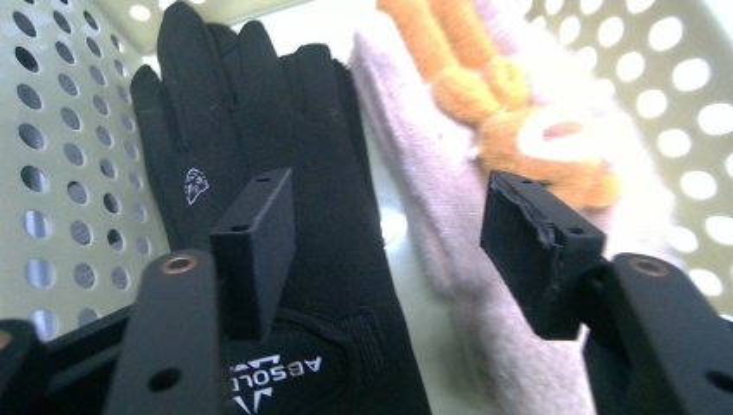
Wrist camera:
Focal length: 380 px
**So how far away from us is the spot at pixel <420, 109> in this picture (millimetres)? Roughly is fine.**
150 mm

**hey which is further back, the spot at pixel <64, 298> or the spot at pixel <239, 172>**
the spot at pixel <239, 172>

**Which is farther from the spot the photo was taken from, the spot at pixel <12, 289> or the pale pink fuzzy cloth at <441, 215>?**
the pale pink fuzzy cloth at <441, 215>

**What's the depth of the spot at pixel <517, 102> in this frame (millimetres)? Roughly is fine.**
139 mm

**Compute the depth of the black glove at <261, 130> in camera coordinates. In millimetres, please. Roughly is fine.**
151 mm

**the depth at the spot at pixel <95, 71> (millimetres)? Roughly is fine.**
161 mm

